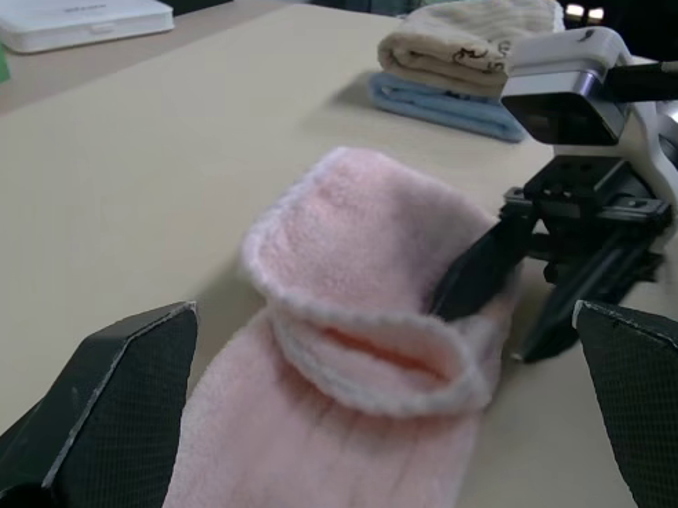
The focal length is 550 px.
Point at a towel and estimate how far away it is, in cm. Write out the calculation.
Pixel: (330, 426)
Opposite edges: (212, 362), (471, 446)
Apparent size = sqrt((471 - 212)^2 + (446 - 362)^2) = 272 px
Physical size: about 11.1 cm
Distance = focal length * physical size / apparent size = 550 * 11.1 / 272 = 22.4 cm
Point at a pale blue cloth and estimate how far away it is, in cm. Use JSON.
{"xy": [483, 116], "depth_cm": 47.5}
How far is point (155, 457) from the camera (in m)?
0.079
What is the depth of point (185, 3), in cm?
77.4
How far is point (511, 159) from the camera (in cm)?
44.4
